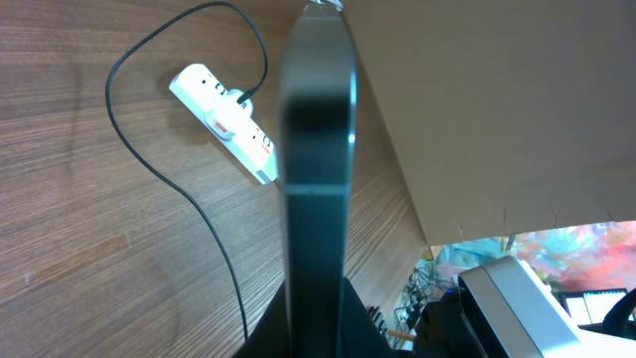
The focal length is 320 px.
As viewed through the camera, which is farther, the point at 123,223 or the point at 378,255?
the point at 378,255

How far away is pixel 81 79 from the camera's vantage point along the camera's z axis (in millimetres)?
358

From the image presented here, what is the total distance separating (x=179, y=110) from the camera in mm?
443

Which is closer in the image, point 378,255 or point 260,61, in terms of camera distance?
point 260,61

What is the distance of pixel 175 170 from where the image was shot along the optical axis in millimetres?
419

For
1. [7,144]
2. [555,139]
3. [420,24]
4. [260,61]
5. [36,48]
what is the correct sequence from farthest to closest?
[420,24] → [555,139] → [260,61] → [36,48] → [7,144]

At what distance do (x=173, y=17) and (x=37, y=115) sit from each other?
0.795 ft

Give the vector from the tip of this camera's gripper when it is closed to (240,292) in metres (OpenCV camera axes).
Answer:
(-0.109, 0.125, 0.355)

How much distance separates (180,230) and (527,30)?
784mm

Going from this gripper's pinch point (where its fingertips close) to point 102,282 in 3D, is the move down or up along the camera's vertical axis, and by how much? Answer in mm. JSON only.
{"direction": "down", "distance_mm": 72}

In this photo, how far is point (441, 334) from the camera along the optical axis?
0.531 ft

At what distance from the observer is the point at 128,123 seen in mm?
387

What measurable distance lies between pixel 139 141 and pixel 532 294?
415 millimetres

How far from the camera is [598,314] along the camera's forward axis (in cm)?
191.9

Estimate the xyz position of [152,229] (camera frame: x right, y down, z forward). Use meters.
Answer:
(-0.197, 0.058, 0.380)

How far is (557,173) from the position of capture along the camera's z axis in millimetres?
745

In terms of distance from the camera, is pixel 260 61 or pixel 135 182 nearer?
pixel 135 182

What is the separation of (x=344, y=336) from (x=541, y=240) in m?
2.456

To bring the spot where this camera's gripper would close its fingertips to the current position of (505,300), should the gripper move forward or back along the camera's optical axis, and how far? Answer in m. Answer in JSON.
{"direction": "forward", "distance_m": 0.022}

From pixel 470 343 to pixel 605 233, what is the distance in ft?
7.742

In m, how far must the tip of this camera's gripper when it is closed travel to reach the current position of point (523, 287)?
0.080

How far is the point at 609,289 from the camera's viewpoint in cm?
190.2

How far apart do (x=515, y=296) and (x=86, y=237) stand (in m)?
0.375

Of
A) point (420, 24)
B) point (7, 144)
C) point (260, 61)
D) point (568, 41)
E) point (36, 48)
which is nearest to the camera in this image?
point (7, 144)

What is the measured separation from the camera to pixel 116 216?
354mm

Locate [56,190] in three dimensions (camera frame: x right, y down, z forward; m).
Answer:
(-0.262, 0.011, 0.317)

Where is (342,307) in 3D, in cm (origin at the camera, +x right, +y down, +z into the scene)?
(0.5, 2.8, 7.1)
